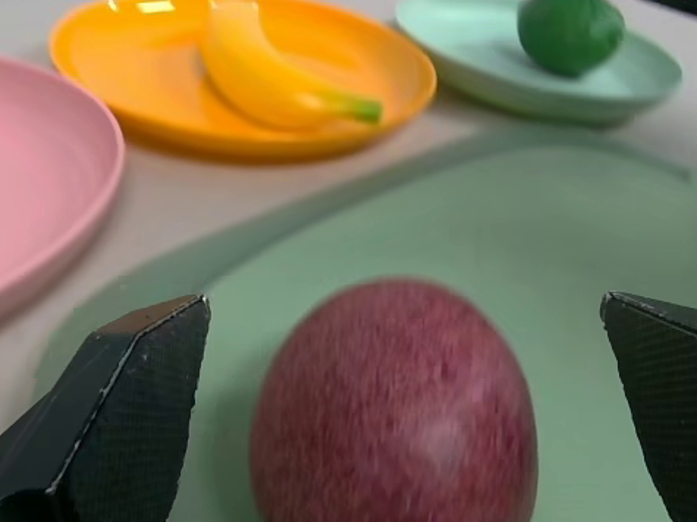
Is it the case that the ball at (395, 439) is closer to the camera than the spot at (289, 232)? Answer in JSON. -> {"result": true}
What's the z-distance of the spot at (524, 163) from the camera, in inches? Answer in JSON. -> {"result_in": 11.1}
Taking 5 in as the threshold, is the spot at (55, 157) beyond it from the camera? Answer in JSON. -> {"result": true}
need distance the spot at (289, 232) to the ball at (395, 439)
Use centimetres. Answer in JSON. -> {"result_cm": 13.1}
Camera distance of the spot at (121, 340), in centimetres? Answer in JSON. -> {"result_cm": 7.5}
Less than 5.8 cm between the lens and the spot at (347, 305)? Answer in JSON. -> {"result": false}
